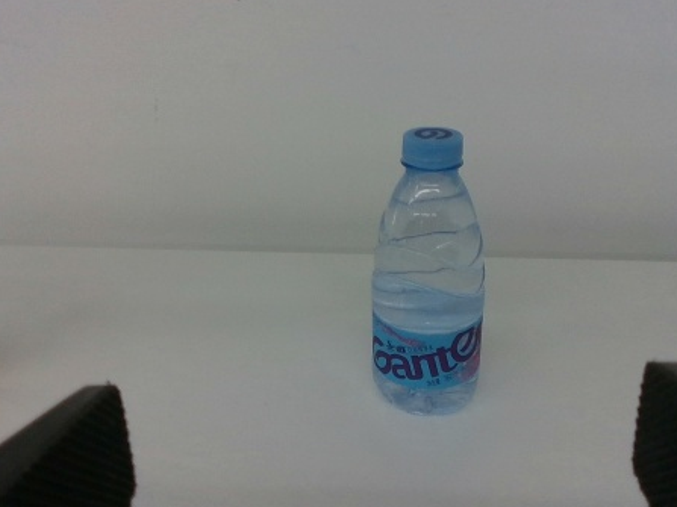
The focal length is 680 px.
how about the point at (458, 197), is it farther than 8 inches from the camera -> yes
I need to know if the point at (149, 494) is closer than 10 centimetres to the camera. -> no
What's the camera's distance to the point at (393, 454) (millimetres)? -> 371 millimetres
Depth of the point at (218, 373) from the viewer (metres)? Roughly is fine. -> 0.45 metres
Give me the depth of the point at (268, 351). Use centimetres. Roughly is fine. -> 47 centimetres
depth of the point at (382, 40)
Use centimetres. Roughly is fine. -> 58 centimetres
